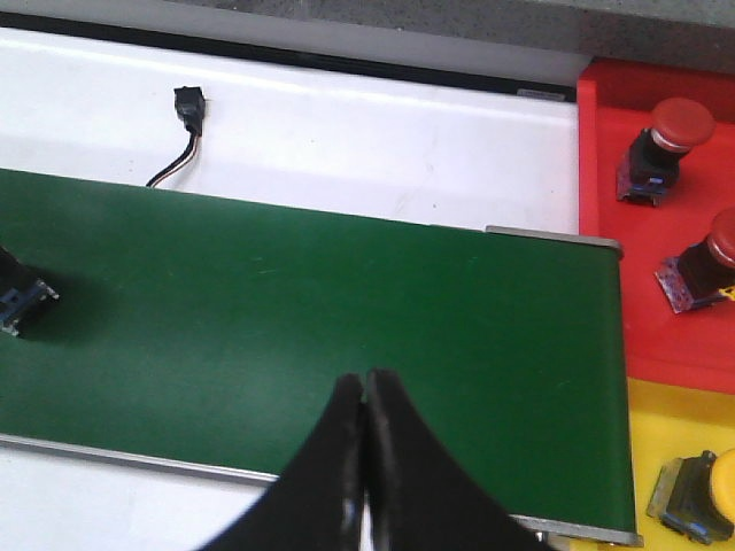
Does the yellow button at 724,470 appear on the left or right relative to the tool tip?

Right

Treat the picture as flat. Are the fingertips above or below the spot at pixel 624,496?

Above

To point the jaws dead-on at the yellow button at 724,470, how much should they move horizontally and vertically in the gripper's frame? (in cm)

Right: 16.3 cm; down: 11.1 cm

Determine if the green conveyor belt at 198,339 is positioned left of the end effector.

Yes

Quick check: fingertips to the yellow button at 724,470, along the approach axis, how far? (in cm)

About 11.7 cm

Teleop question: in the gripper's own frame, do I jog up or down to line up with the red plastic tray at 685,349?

Down

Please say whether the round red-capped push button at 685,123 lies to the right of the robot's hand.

Yes

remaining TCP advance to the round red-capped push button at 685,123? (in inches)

About 10.4 in

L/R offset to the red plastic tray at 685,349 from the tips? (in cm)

Right: 20.0 cm

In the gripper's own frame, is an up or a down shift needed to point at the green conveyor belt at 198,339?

Down

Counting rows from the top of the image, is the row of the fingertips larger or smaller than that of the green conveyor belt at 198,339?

Larger

